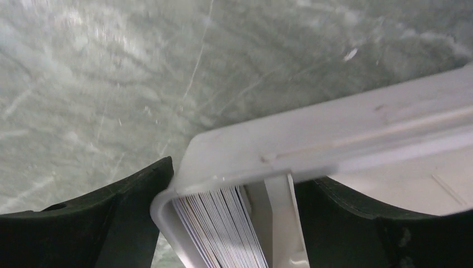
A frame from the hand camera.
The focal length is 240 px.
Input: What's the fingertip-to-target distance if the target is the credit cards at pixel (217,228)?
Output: 4.0 centimetres
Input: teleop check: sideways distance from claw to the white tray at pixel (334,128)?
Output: right by 5.3 centimetres
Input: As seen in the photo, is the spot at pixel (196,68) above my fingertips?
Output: yes
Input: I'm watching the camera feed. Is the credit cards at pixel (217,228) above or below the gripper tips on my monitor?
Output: below
